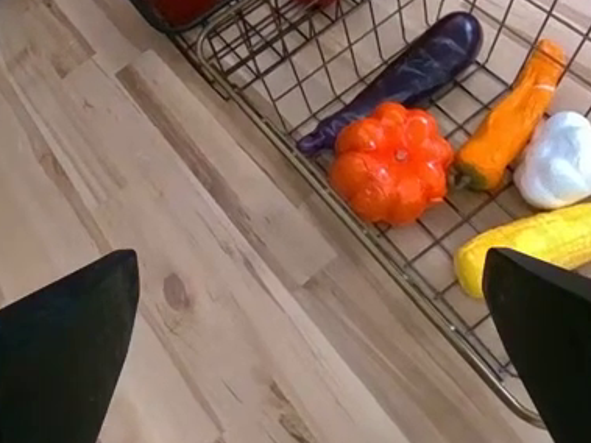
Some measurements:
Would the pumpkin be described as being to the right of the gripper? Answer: Yep.
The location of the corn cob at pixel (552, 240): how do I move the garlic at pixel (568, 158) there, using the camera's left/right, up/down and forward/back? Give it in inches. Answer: left: 0.5, then down: 2.0, then back: 0.2
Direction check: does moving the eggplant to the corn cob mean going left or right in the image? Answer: right
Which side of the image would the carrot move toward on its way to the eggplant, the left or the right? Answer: left
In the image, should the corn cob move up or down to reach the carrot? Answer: up
